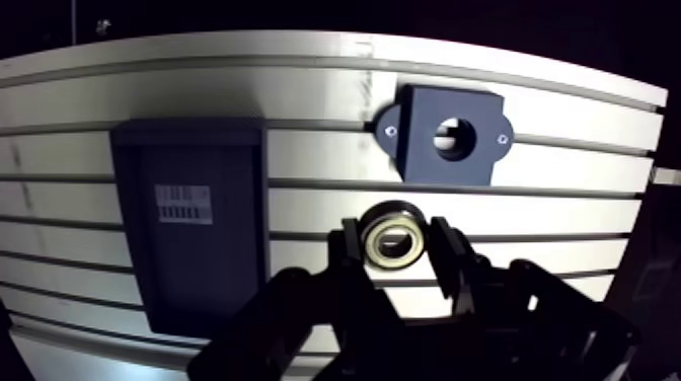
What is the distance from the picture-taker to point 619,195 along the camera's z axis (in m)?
0.34

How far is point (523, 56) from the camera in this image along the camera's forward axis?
0.28 meters

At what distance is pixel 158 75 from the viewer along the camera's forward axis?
283 mm

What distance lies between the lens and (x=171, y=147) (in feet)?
0.98

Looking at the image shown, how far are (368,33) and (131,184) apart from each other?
228 mm

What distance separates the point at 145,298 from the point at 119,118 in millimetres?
170

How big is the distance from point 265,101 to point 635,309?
8.185 ft

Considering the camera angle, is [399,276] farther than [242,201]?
Yes

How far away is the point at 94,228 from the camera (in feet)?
1.11

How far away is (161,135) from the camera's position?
0.896 feet

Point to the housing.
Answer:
(448, 135)

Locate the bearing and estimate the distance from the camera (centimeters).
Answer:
(395, 228), 17.2 centimeters

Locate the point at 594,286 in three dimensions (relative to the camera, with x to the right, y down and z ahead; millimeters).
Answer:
(323, 110, 377)

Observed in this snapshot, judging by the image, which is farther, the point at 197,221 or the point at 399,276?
the point at 399,276

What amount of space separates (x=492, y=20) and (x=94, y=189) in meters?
0.38

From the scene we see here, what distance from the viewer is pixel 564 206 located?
1.097 feet

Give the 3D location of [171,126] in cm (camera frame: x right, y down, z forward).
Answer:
(-11.9, -5.3, 28.0)

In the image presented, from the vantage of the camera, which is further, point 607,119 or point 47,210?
point 47,210

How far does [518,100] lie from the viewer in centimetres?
29.4
